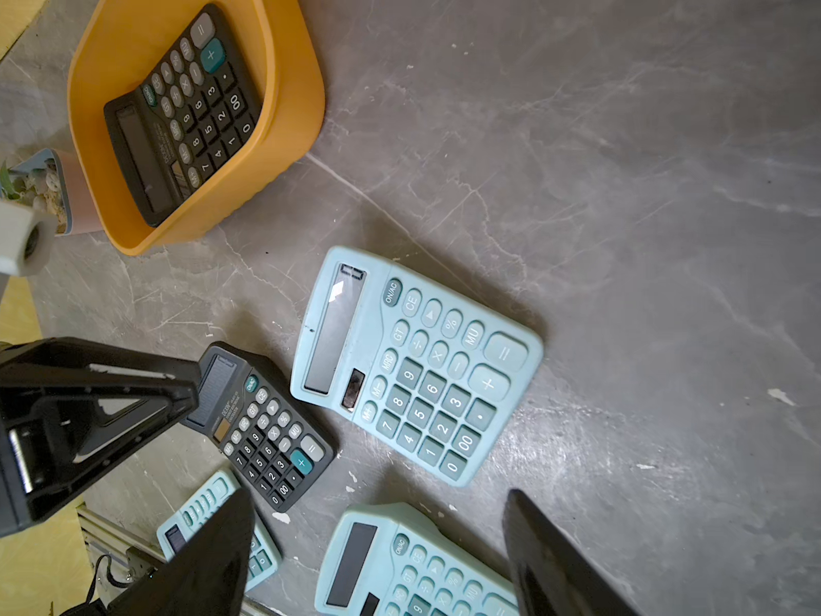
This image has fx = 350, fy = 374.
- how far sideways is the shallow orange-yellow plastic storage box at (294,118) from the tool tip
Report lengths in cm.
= left: 5.2
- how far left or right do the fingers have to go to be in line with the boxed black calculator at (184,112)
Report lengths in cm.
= left: 16.8
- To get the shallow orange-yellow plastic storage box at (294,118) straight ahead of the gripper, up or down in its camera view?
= up
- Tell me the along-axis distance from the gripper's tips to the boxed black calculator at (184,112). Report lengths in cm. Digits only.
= 28.0
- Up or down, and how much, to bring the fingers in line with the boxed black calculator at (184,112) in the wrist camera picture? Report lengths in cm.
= up: 9.7
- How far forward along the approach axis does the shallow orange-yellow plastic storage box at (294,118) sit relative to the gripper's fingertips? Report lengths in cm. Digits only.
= 18.9
